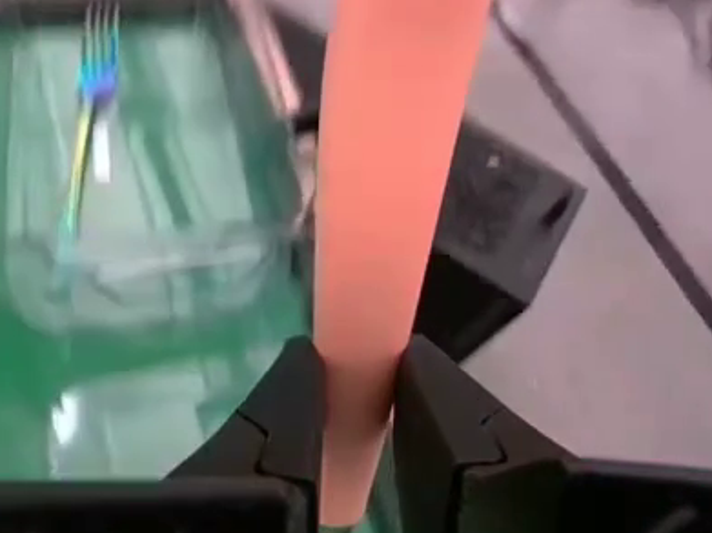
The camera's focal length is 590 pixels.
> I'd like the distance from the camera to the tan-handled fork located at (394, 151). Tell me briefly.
Depth: 0.088 m.
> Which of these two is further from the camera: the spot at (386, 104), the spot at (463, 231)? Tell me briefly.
The spot at (463, 231) is further away.
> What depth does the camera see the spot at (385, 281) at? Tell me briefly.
Approximately 0.099 m.
